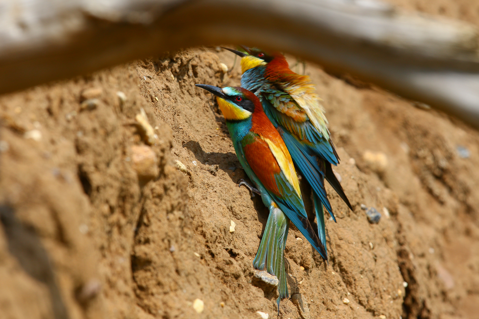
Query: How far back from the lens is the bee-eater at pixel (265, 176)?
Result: ~64.2 cm
